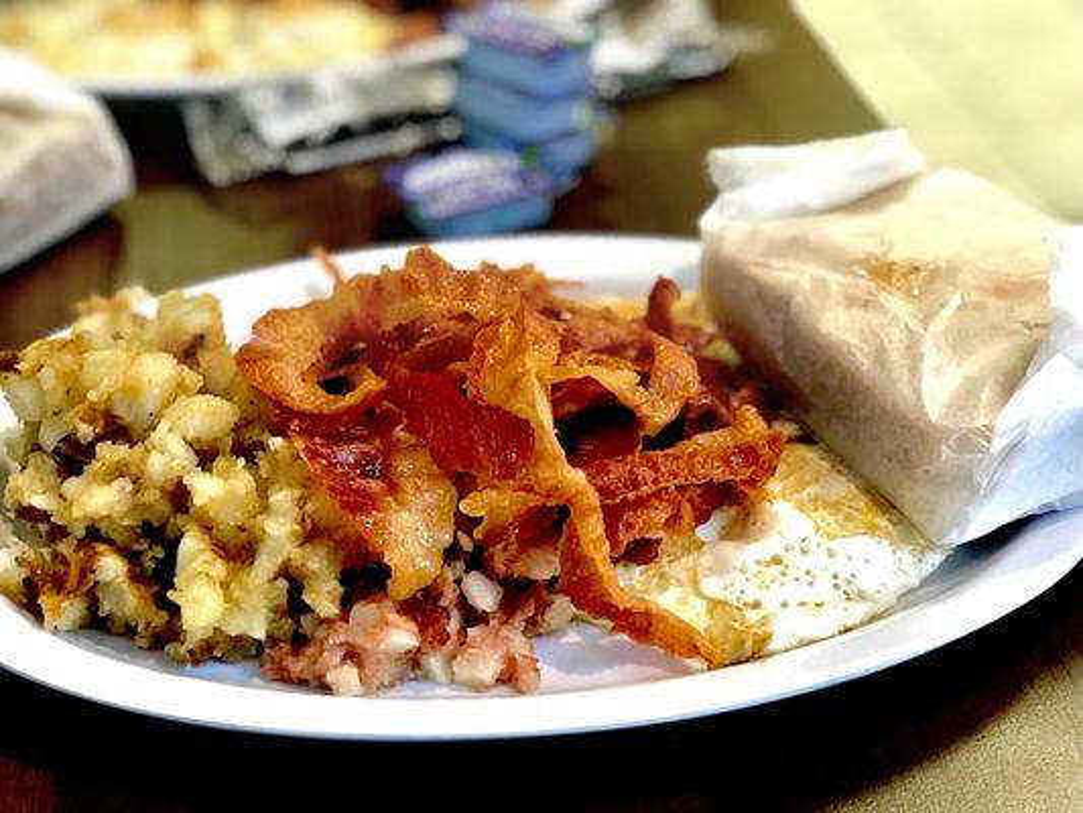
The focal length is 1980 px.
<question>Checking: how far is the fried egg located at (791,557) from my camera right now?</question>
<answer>52.3cm</answer>
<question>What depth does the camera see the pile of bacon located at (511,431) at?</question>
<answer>50.3cm</answer>
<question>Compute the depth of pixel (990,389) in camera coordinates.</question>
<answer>51.9cm</answer>
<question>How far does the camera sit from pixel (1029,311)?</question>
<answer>52.9cm</answer>
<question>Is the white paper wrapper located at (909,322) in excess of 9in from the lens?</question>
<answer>yep</answer>
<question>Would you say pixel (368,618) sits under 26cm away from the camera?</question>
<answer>nope</answer>
